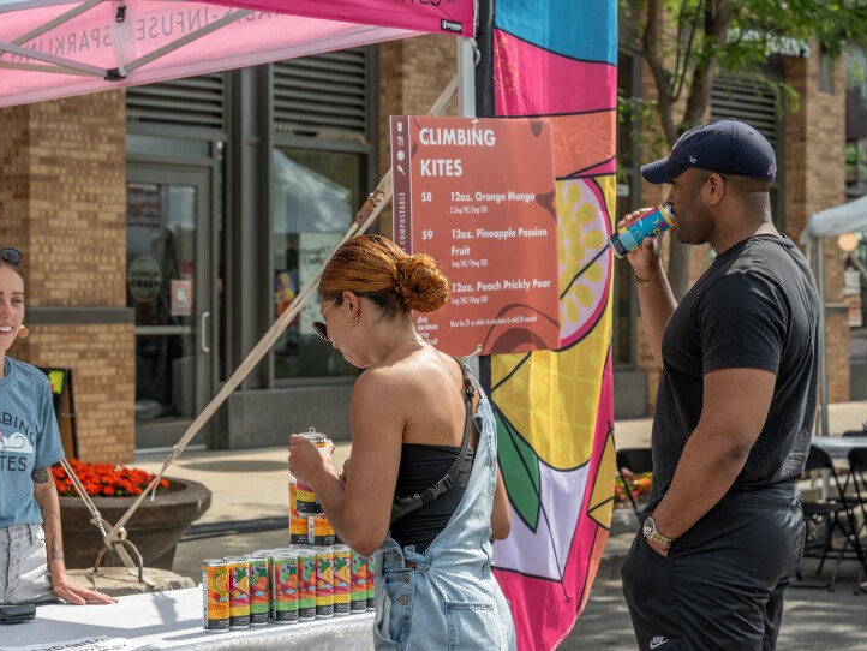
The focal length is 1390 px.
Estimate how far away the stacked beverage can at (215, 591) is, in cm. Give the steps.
Edges: (215, 558), (215, 631)
Actual span ≈ 20.3 cm
Span in the image = 631 - 558 = 73 px
Distance = focal length · actual span / span in the image = 1390 · 20.3 / 73 = 386.5 cm
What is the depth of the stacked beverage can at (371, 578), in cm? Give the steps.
Edges: (371, 555), (370, 610)
Actual span ≈ 16.2 cm
Span in the image = √((371 - 370)² + (610 - 555)²) = 55 px
Distance = focal length · actual span / span in the image = 1390 · 16.2 / 55 = 409.4 cm
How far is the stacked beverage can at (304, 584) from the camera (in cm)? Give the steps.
Edges: (305, 548), (308, 619)
Actual span ≈ 20.5 cm
Span in the image = √((308 - 305)² + (619 - 548)²) = 71 px
Distance = focal length · actual span / span in the image = 1390 · 20.5 / 71 = 401.3 cm
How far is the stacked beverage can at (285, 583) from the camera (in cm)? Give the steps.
Edges: (286, 551), (285, 623)
Actual span ≈ 20.3 cm
Span in the image = √((286 - 285)² + (623 - 551)²) = 72 px
Distance = focal length · actual span / span in the image = 1390 · 20.3 / 72 = 391.9 cm
